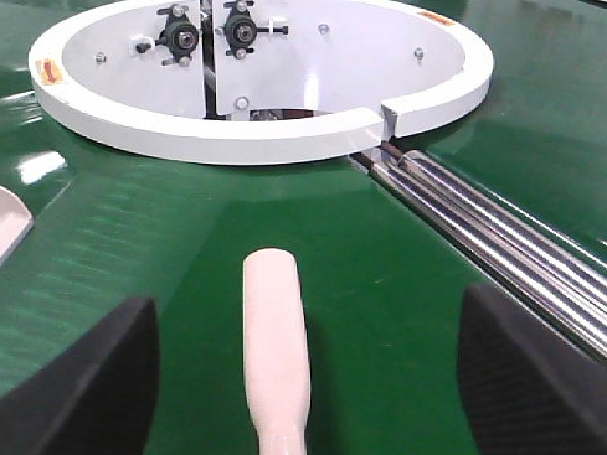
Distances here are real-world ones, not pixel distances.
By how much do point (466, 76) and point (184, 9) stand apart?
0.51 m

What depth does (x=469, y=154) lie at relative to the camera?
0.70 meters

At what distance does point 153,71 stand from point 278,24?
0.810ft

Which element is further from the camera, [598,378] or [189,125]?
[189,125]

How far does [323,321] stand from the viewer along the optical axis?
46.8cm

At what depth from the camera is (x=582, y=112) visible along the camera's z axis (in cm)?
80.7

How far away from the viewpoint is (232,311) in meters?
0.47

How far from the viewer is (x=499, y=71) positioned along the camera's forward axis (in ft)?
3.05

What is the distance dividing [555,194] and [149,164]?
1.389 feet

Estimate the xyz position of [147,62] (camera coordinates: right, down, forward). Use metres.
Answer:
(-0.261, -0.277, 1.014)

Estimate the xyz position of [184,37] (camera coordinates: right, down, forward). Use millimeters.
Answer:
(-202, -324, 1027)

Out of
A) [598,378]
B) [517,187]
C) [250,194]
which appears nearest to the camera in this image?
[598,378]

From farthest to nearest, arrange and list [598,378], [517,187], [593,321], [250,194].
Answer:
[517,187]
[250,194]
[593,321]
[598,378]

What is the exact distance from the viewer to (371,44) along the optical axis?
1081 mm

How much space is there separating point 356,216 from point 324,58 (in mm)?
629

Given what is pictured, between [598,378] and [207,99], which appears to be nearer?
[598,378]

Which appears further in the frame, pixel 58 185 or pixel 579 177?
pixel 579 177

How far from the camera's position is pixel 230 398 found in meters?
0.41

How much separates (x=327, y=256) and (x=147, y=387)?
41.9cm

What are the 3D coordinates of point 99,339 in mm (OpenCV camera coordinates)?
(-32, 18, 100)

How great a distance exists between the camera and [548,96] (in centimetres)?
85.1

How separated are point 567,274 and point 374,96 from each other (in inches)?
25.47

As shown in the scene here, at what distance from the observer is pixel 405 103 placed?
0.70 meters
